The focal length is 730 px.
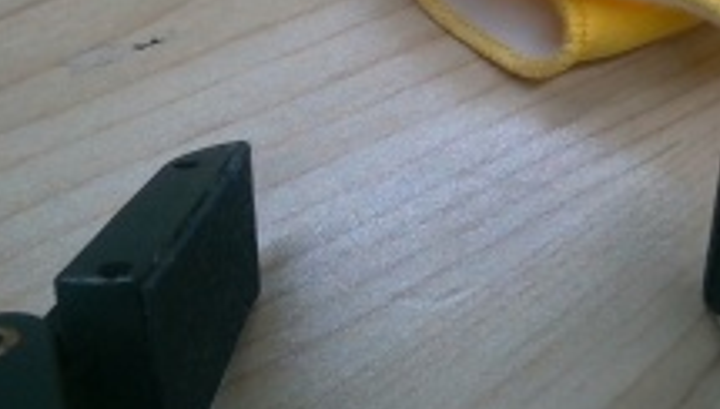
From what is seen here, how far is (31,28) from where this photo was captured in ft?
0.43

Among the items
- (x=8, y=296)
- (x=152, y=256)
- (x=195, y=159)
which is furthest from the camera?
(x=8, y=296)

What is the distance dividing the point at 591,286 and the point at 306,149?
49 millimetres

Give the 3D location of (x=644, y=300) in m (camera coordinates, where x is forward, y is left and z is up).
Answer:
(0.104, -0.041, -0.014)

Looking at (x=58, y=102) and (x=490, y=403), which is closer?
(x=490, y=403)

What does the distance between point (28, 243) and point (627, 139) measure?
0.09 metres

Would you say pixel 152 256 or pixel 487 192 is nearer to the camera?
pixel 152 256

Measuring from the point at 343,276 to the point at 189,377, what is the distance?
0.04 metres

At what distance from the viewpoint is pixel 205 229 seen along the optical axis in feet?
0.25

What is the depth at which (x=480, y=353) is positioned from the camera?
4.02 inches

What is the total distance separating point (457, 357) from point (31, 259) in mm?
64

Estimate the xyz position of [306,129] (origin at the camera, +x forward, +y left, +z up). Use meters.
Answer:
(0.119, 0.008, 0.012)

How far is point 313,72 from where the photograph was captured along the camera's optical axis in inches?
4.87

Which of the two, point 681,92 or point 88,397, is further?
point 681,92

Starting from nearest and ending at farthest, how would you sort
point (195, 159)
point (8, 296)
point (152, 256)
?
point (152, 256), point (195, 159), point (8, 296)

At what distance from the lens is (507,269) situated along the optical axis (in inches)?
4.21

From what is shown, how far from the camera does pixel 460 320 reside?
0.10 meters

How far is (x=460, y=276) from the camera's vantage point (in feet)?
0.35

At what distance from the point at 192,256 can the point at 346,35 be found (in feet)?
0.21

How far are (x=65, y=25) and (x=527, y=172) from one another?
0.09m

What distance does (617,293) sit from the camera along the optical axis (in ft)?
0.34

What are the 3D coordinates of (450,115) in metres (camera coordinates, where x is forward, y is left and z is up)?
(0.119, -0.015, 0.015)

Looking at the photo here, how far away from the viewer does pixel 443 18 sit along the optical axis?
0.12 m
